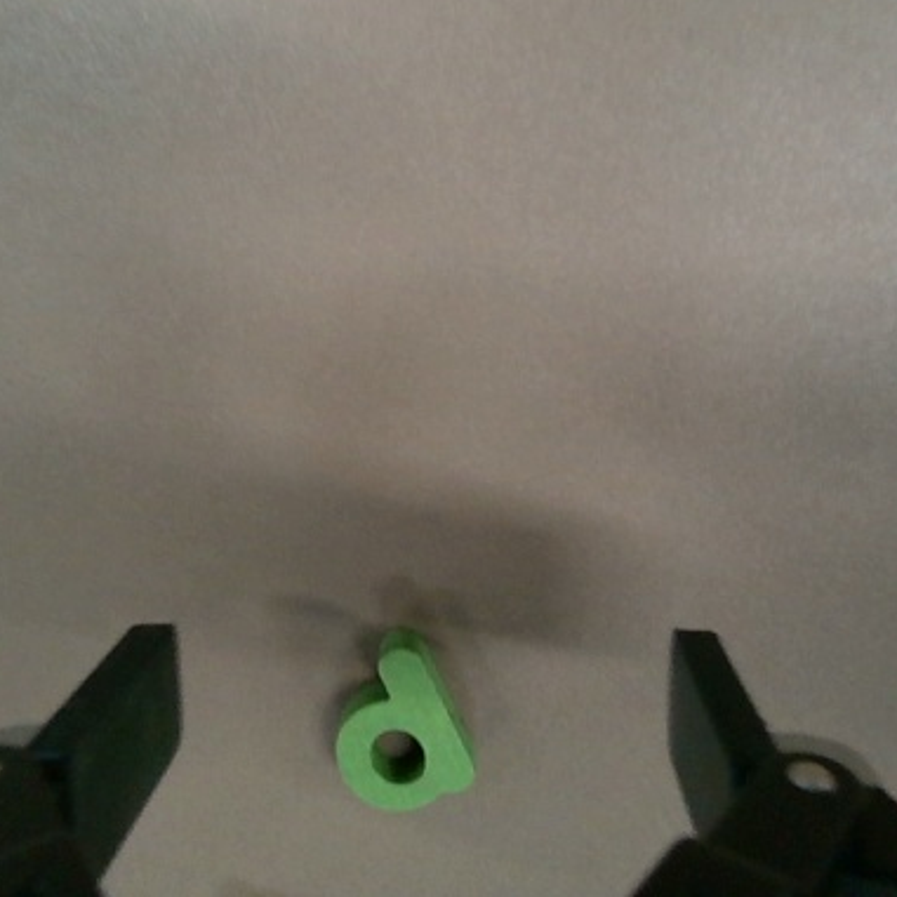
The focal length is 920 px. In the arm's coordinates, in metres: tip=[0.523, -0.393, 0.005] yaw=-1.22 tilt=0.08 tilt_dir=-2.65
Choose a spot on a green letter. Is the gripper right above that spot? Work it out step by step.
Green letter: pixel (401, 733)
Where the gripper would land: (424, 672)
Error right in the image ≈ -0.006 m
Error up in the image ≈ -0.017 m
Image right, in the arm's axes = (cos(yaw), sin(yaw)) = (cos(-1.22), sin(-1.22)) = (0.344, -0.939)
Image up, in the arm's axes = (-sin(yaw), cos(yaw)) = (0.939, 0.344)
Move = error right × image right + error up × image up = -0.006 × (0.344, -0.939) + (-0.017) × (0.939, 0.344) = (-0.018, 0.000) m
Goal = tip + move = (0.523, -0.393) + (-0.018, 0.000) = (0.505, -0.393) m
Distance to move = √((-0.018)² + 0.000²) = 0.018 m
Lined up (within 0.02 m)? 0.018 < 0.02, so yes
